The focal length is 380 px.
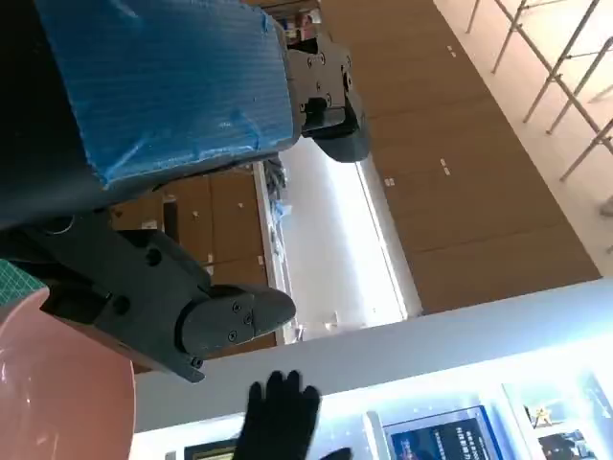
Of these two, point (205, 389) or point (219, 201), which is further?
point (219, 201)

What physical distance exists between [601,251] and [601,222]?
6.91 inches

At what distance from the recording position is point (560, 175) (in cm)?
214.6

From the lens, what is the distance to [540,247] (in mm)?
1682

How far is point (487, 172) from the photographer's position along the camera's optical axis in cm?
188.5

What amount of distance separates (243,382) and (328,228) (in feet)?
4.037

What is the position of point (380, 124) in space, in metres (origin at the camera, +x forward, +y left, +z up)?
(2.074, -0.416, 0.598)

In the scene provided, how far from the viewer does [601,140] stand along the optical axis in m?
2.141

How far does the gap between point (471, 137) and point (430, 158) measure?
10.37 inches

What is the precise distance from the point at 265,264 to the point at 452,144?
116.0 centimetres

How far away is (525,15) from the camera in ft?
8.586

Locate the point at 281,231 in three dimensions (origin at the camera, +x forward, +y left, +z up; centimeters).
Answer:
(204.1, 13.1, 0.5)

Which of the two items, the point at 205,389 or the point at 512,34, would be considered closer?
the point at 205,389

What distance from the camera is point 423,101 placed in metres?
2.116

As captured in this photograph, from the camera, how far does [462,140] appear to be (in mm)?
1982

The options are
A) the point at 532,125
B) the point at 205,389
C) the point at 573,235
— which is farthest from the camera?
the point at 532,125

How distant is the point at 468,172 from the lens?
189.5 centimetres
